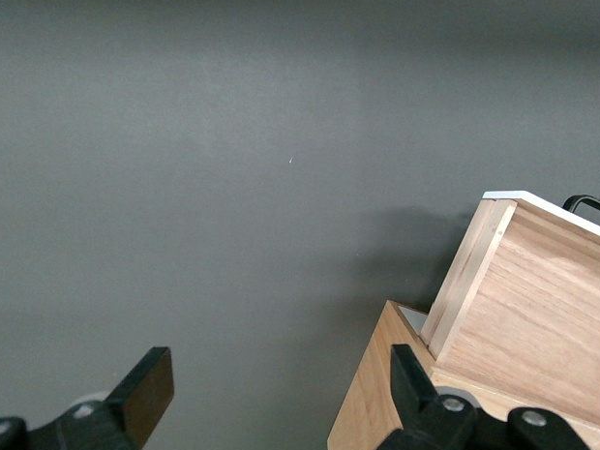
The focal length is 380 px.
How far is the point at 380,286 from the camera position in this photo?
56.3cm

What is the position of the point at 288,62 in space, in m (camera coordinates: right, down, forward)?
(-0.015, -0.223, 0.516)

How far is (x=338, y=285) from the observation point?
563mm

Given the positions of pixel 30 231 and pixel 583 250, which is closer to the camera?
pixel 583 250

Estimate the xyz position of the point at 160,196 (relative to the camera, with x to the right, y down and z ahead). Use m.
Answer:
(-0.203, -0.041, 0.547)

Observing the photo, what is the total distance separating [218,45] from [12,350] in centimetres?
56.2

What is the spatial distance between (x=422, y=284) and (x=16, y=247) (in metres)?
0.610

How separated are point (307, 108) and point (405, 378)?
0.454 metres

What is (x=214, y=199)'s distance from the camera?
54.6 cm

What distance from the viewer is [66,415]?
0.105m

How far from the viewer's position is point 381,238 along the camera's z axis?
0.551 m

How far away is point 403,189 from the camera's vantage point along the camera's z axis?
1.771 ft

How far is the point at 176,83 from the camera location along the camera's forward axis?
1.716ft

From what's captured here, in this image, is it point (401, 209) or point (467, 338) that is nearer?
point (467, 338)

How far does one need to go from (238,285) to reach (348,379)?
23.0 cm

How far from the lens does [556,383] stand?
457mm

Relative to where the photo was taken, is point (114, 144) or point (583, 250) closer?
point (583, 250)

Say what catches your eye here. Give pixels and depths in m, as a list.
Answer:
- drawer (517, 293): 0.443 m
